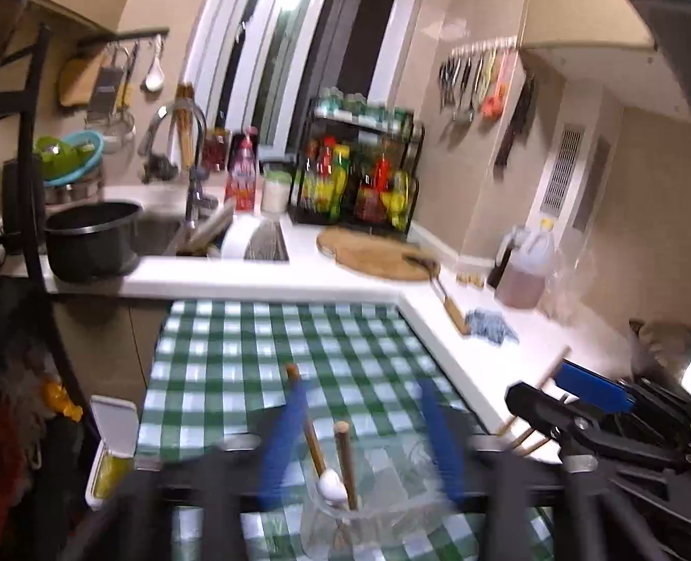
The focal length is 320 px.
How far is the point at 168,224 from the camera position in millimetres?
869

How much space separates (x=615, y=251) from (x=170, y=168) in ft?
4.311

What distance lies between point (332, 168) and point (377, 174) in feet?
0.483

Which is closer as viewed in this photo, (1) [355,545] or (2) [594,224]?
(1) [355,545]

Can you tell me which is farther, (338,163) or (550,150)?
(338,163)

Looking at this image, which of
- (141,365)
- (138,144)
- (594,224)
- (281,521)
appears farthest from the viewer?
(138,144)

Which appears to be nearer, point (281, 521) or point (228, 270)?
point (281, 521)

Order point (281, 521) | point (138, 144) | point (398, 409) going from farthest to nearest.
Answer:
point (138, 144) → point (398, 409) → point (281, 521)

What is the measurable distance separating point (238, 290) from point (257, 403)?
0.261 meters

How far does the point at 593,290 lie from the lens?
0.739 m

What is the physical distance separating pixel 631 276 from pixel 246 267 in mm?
996

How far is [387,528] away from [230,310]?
480 millimetres

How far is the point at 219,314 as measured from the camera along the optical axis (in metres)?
0.568

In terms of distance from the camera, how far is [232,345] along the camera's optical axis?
499mm

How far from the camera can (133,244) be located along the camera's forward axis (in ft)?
1.705

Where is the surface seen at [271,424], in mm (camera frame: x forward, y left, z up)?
(89, 23, -44)

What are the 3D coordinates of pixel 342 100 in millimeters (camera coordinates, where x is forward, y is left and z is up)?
(888, 16, 569)

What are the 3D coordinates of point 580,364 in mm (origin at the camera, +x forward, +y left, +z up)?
(554, -525, -181)

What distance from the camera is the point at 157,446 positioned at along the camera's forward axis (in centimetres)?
29.5

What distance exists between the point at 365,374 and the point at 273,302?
0.249 m

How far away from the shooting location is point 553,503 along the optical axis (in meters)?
0.055

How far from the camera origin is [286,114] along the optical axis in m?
1.054

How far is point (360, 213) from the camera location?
3.441ft
